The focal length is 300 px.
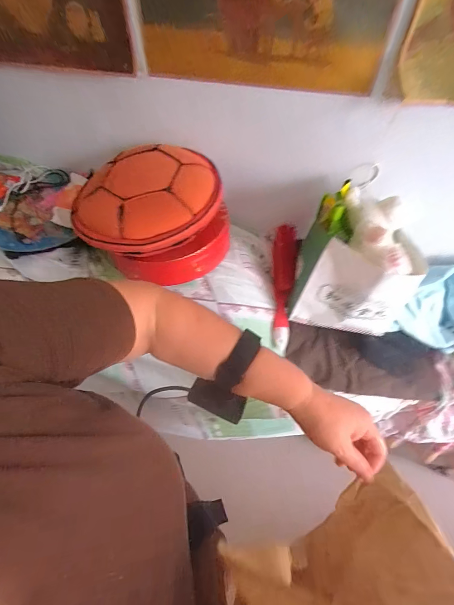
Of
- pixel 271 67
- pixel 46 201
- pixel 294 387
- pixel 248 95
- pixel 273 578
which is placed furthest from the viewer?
pixel 46 201

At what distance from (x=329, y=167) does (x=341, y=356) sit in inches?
17.58

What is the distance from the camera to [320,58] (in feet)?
1.69

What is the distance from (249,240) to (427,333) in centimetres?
48.5

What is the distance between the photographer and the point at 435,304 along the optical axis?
2.420 ft

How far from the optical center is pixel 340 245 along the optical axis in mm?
556

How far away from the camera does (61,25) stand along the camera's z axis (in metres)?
0.59

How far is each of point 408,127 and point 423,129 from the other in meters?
0.03

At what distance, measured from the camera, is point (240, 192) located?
838 mm

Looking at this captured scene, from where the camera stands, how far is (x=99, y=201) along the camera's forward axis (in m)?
0.59

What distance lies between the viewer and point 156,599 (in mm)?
202

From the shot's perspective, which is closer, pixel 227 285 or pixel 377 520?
pixel 377 520

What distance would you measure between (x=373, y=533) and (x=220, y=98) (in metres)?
0.85

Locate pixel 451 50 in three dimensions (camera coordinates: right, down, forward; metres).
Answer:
(0.343, -0.386, 0.463)

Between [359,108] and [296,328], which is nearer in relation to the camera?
[359,108]

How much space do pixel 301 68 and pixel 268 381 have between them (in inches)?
21.57

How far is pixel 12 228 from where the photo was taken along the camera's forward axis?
2.222 feet

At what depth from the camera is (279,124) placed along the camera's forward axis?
63.0cm

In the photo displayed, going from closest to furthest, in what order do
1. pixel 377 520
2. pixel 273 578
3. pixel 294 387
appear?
pixel 273 578, pixel 294 387, pixel 377 520

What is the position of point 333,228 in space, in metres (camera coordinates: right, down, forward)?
(0.200, -0.139, 0.571)

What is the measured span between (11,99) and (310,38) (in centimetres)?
87.0

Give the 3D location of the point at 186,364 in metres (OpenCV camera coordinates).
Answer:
(-0.045, 0.069, 0.335)

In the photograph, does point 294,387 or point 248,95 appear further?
point 248,95
